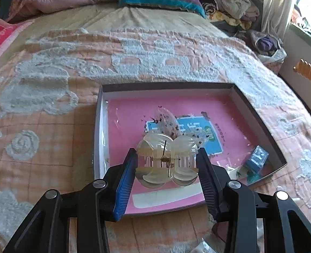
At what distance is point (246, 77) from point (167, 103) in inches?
12.74

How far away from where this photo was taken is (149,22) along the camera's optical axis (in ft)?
2.219

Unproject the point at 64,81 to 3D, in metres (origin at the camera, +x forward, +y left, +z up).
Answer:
(0.329, 0.211, 0.098)

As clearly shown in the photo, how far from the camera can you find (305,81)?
1110 mm

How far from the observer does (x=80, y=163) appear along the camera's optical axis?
228 millimetres

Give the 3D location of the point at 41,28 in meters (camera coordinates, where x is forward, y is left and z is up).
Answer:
(0.581, 0.595, 0.471)

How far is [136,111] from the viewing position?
0.307 m

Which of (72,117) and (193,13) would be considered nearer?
(72,117)

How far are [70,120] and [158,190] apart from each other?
19.3 cm

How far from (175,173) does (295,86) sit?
190.3cm

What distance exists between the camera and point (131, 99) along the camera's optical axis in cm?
32.2

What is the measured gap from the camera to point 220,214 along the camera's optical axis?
64 mm

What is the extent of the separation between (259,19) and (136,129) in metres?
1.881

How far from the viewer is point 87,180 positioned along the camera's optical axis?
0.214m

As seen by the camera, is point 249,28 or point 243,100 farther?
point 249,28

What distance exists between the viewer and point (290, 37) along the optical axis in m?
1.111

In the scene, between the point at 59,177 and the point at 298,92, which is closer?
the point at 59,177
